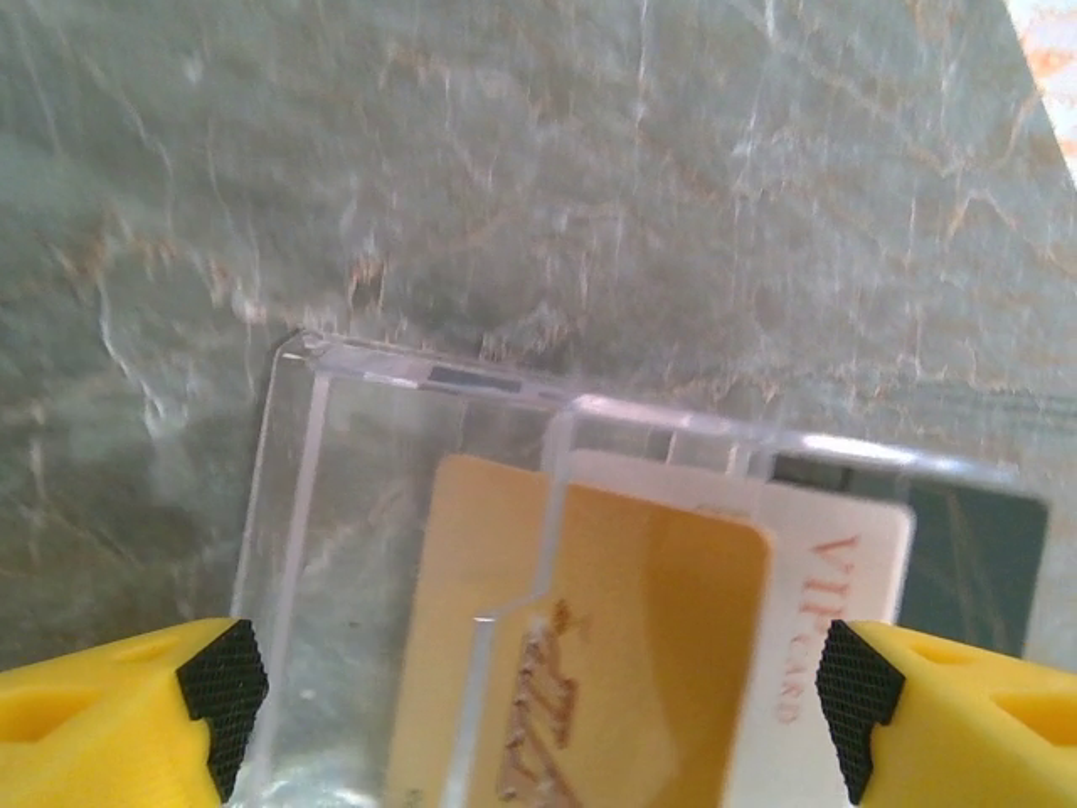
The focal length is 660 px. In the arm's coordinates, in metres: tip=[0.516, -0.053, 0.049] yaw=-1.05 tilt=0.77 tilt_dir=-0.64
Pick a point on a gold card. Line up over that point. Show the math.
Gold card: at (572, 674)
Where the gripper would land: (435, 589)
Gap right in the image ≈ 0.012 m
Gap up in the image ≈ -0.011 m
Image right, in the arm's axes = (cos(yaw), sin(yaw)) = (cos(-1.05), sin(-1.05)) = (0.498, -0.867)
Image up, in the arm's axes = (-sin(yaw), cos(yaw)) = (0.867, 0.498)
Move = gap right × image right + gap up × image up = 0.012 × (0.498, -0.867) + (-0.011) × (0.867, 0.498) = (-0.004, -0.016) m
New position = tip + move = (0.516, -0.053) + (-0.004, -0.016) = (0.512, -0.069) m
Distance to move = √((-0.004)² + (-0.016)²) = 0.016 m
Lined up to begin with (within 0.02 m)? 0.016 < 0.02, so yes
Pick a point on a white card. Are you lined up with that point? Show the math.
White card: at (825, 606)
Where the gripper would land: (435, 589)
Gap right in the image ≈ 0.044 m
Gap up in the image ≈ -0.002 m
Image right, in the arm's axes = (cos(yaw), sin(yaw)) = (cos(-1.05), sin(-1.05)) = (0.498, -0.867)
Image up, in the arm's axes = (-sin(yaw), cos(yaw)) = (0.867, 0.498)
Move = gap right × image right + gap up × image up = 0.044 × (0.498, -0.867) + (-0.002) × (0.867, 0.498) = (0.020, -0.039) m
New position = tip + move = (0.516, -0.053) + (0.020, -0.039) = (0.536, -0.092) m
Distance to move = √(0.020² + (-0.039)²) = 0.044 m
Lined up (within 0.02 m)? 0.044 ≥ 0.02, so no
